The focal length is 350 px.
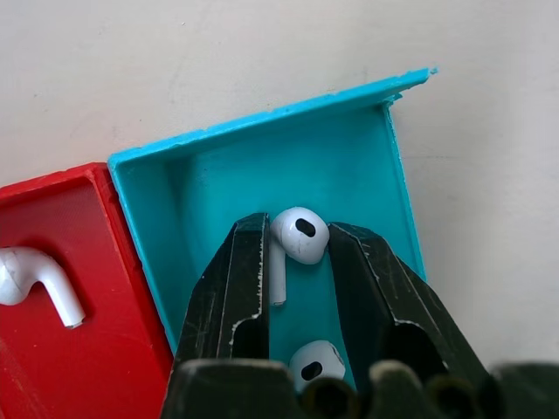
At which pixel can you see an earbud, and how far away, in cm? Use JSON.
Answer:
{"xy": [297, 238], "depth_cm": 9.1}

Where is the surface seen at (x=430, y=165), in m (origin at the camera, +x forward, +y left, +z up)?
(0.114, -0.052, 0.015)

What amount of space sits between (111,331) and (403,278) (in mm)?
97

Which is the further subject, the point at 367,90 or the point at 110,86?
the point at 110,86

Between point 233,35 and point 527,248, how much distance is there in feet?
0.409

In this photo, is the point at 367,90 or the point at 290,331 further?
the point at 290,331

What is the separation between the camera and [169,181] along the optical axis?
10.4 cm

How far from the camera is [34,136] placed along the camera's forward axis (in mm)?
107

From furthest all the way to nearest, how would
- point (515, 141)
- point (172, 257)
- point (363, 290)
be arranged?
1. point (515, 141)
2. point (172, 257)
3. point (363, 290)

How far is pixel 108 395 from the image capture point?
0.119 meters

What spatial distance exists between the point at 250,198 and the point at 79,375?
0.086 metres

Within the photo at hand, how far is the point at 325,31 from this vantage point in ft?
0.353

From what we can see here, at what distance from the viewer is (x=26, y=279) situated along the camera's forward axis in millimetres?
101

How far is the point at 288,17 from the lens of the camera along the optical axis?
0.349 feet

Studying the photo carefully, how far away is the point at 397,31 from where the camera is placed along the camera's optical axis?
10.8cm

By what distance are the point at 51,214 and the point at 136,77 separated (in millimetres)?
50

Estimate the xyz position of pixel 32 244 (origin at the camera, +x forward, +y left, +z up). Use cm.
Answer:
(10.8, 7.7, -1.1)

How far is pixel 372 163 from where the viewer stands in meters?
0.107
